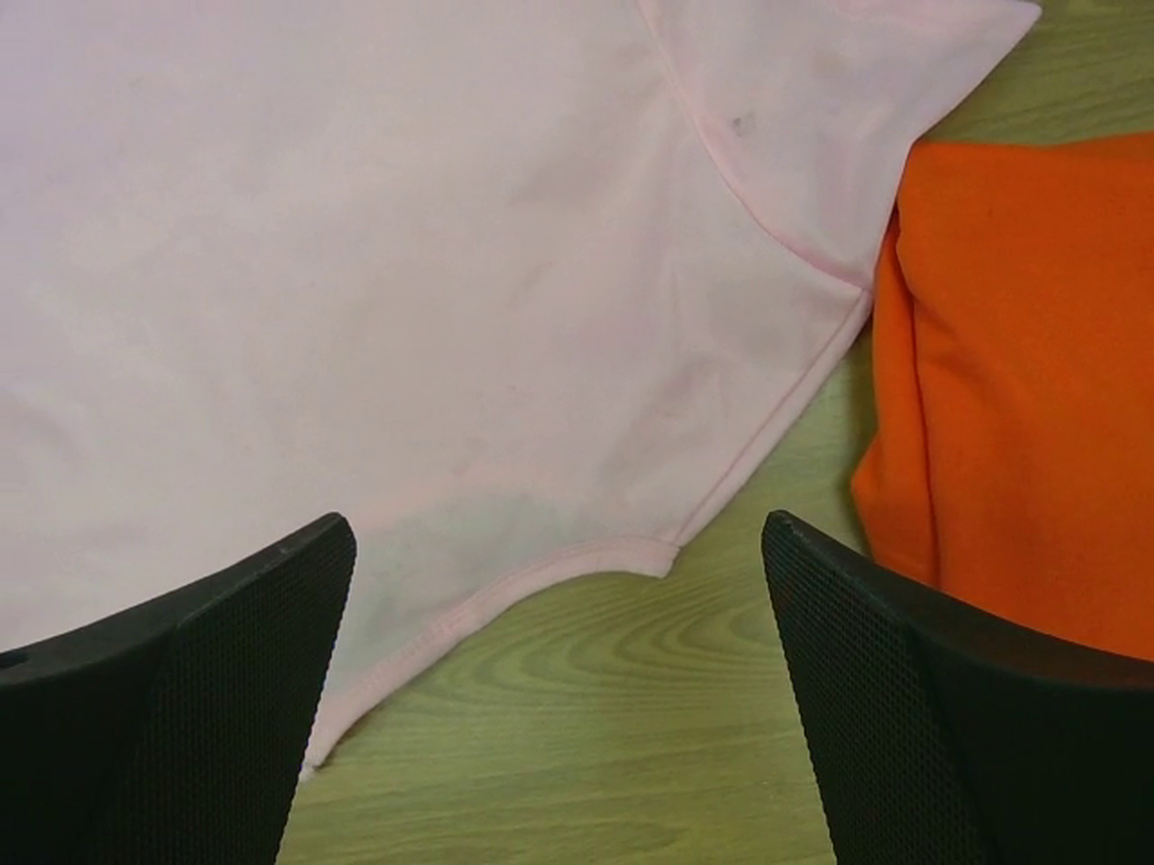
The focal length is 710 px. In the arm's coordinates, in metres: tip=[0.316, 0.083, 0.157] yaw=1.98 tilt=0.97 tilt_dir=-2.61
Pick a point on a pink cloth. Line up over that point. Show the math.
Pink cloth: pixel (487, 278)
Spot straight below the gripper: (625, 514)
Gap right in the image ≈ -0.058 m
Gap up in the image ≈ 0.100 m
Image right, in the arm's axes = (cos(yaw), sin(yaw)) = (cos(1.98), sin(1.98)) = (-0.398, 0.917)
Image up, in the arm's axes = (-sin(yaw), cos(yaw)) = (-0.917, -0.398)
Move = gap right · image right + gap up · image up = -0.058 · (-0.398, 0.917) + 0.100 · (-0.917, -0.398) = (-0.069, -0.093) m
New position = tip + move = (0.316, 0.083) + (-0.069, -0.093) = (0.247, -0.010) m
Length of the move = √((-0.069)² + (-0.093)²) = 0.116 m
Already lined up (within 0.02 m)? 0.116 ≥ 0.02, so no
